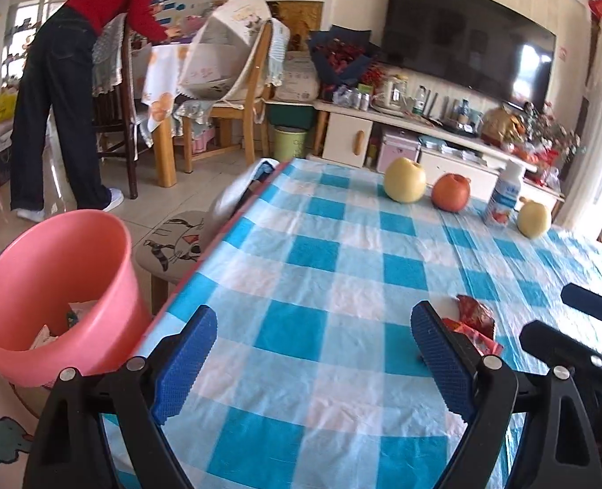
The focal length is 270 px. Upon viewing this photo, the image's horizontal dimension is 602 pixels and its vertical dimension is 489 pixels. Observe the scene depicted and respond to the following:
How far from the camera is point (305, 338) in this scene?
227 millimetres

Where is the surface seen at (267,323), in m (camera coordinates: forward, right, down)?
(0.235, -0.031, 0.070)

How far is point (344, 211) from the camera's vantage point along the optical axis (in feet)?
1.354

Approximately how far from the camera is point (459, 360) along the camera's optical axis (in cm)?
6.9

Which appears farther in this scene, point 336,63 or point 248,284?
point 336,63

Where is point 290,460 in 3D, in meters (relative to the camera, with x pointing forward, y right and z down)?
(0.140, -0.009, 0.146)

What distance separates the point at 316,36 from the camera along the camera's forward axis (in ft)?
4.138

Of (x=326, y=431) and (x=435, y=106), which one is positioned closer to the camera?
(x=326, y=431)

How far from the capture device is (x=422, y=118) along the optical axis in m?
1.394

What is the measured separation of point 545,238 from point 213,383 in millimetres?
678

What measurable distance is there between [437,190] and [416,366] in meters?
0.358

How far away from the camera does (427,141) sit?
138.9cm

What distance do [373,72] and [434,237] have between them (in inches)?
57.37

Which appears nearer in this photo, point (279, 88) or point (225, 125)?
point (279, 88)

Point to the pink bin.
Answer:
(51,285)

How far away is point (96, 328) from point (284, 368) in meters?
0.152

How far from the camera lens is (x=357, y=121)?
1.377 m

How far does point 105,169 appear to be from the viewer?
144.9 centimetres

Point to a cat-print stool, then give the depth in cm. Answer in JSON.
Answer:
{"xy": [170, 246], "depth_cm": 59.5}
